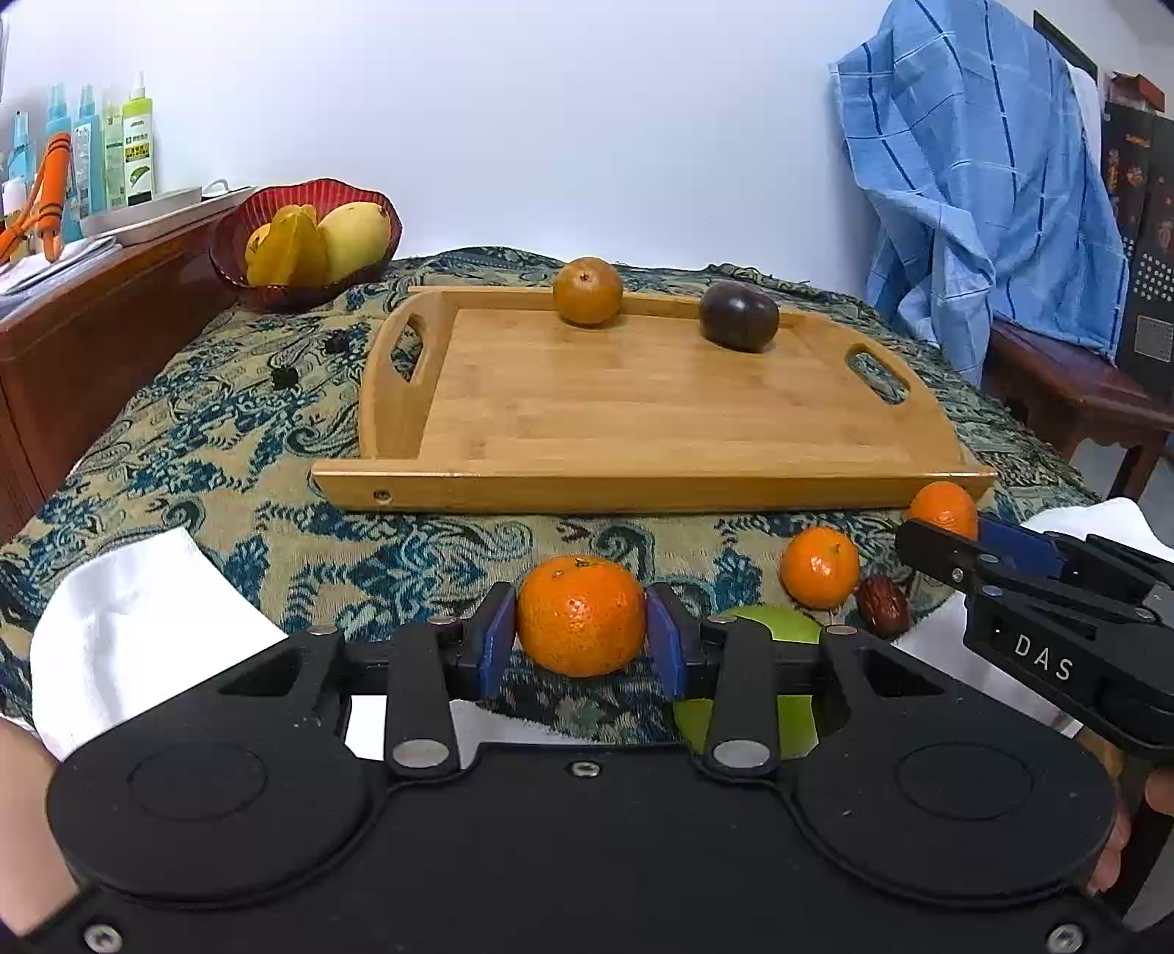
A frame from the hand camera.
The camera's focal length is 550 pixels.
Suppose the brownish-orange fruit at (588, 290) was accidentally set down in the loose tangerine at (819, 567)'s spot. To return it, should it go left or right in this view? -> left
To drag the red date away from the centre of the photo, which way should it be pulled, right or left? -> right
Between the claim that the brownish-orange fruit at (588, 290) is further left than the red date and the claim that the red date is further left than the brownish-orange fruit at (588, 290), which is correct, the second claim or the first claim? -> the first claim
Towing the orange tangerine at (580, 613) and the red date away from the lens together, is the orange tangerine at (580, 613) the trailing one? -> yes
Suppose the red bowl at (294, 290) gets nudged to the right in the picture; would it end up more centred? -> yes
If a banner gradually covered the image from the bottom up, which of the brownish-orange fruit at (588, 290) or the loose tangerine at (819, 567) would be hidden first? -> the loose tangerine
